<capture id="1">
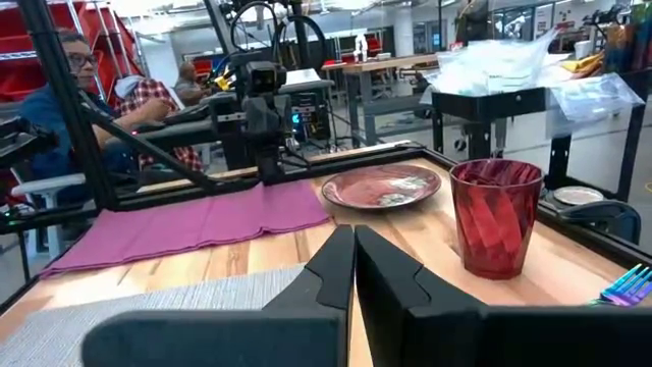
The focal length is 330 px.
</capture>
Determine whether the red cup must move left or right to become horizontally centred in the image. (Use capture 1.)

left

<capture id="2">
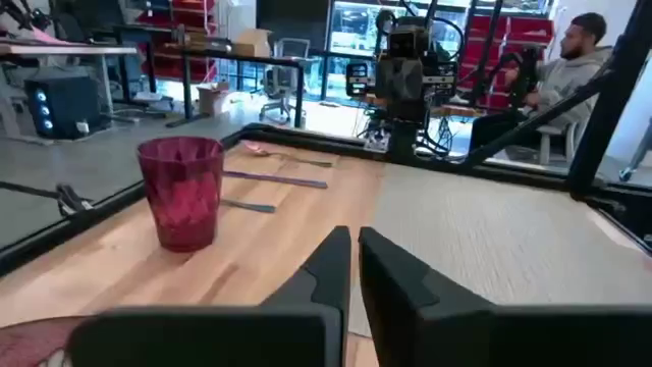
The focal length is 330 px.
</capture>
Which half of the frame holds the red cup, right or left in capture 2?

left

